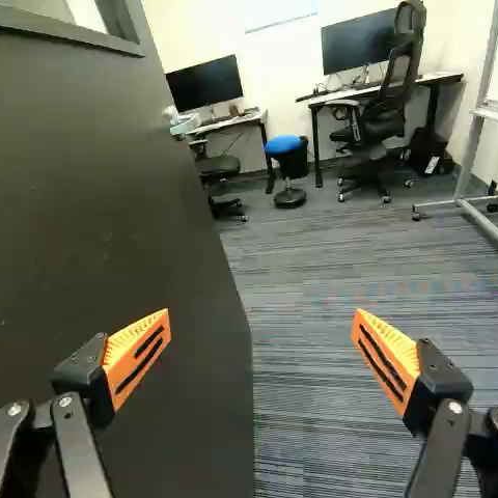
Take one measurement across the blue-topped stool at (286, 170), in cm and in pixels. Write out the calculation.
Actual span ≈ 59.9 cm
Edge pixels: (286, 135), (286, 208)
Span in pixels = 208 - 135 = 73 px
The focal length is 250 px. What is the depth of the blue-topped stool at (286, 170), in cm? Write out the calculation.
Depth = focal length * actual span / span in pixels = 250 * 59.9 / 73 = 205.1 cm
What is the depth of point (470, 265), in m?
1.329
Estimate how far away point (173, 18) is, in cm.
231.9
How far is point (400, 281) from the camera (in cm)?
134.3
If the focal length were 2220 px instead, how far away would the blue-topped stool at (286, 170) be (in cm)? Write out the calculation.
Depth = focal length * actual span / span in pixels = 2220 * 59.9 / 73 = 1821.6 cm
